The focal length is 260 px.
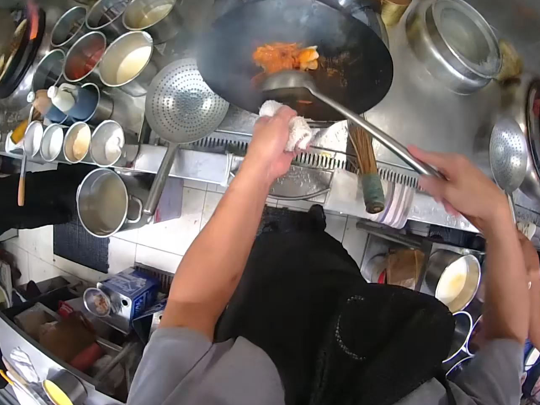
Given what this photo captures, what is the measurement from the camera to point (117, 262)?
148.5 cm

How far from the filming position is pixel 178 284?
31.7 cm

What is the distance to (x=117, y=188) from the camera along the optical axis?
975 mm

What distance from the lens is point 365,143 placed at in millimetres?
627

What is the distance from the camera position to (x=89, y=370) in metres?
0.693

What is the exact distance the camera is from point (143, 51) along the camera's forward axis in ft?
1.926

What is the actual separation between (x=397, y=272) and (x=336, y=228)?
52.5 cm

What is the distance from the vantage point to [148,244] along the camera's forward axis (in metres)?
1.498

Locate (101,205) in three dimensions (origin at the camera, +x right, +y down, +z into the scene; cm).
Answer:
(-71.2, 1.3, 93.2)

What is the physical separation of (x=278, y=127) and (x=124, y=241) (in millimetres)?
1524

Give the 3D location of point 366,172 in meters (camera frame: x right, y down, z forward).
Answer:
(0.240, -0.074, 0.610)

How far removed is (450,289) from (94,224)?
1297 mm

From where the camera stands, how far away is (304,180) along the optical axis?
0.643 meters

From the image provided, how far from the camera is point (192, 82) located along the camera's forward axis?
655mm

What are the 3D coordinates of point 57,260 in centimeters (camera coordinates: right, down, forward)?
(-171.3, 47.9, 153.9)

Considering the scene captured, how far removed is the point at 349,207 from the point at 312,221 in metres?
0.777
